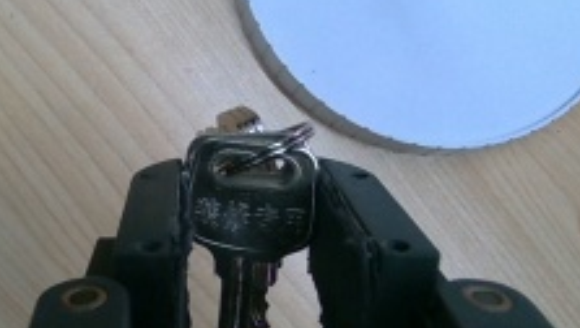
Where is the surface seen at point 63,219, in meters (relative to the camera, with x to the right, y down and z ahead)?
(-0.089, 0.022, 0.212)

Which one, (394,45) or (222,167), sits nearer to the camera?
(222,167)

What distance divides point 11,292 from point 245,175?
0.156m

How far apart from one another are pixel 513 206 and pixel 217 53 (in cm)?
13.9

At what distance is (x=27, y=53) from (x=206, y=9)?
76 mm

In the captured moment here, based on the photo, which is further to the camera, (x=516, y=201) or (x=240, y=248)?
(x=516, y=201)

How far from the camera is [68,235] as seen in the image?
21.2cm

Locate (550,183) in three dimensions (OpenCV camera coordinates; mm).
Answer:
(108, 8, 257)

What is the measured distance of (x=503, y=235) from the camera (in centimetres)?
25.0

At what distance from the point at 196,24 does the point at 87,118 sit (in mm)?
59

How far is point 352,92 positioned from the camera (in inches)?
9.04

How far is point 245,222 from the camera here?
96 millimetres

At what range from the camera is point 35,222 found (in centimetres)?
21.0

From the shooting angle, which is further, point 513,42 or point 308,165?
point 513,42

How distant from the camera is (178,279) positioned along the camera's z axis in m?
0.076

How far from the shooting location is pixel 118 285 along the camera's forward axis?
7.1 centimetres

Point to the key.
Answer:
(240, 253)

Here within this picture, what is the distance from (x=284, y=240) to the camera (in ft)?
0.320
